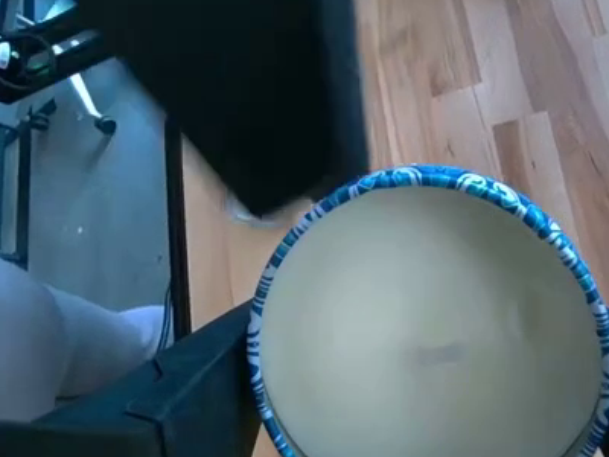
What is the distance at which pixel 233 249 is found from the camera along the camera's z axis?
0.50 metres

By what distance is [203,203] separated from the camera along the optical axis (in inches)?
20.71

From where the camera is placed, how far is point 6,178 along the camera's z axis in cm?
223.5

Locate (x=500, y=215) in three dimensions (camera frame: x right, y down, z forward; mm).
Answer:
(33, -2, 79)

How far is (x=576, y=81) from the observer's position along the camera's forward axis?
35.8 cm

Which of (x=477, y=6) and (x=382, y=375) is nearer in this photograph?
(x=382, y=375)

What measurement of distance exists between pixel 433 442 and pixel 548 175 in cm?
32.7

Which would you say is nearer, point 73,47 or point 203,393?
point 203,393

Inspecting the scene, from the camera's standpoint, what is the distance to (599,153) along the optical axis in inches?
13.40

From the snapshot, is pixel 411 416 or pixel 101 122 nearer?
pixel 411 416

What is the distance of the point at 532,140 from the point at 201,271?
0.33 meters

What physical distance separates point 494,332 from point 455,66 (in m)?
0.38

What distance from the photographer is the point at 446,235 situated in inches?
3.26

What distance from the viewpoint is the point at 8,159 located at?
7.376 feet

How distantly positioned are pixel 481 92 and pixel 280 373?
36.9 centimetres

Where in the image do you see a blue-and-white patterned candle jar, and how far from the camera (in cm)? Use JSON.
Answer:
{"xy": [428, 354], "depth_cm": 8.6}

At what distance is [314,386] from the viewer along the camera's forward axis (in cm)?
8.9

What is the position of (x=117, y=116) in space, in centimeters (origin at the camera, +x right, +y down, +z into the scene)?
(-68.3, -41.7, 196.8)
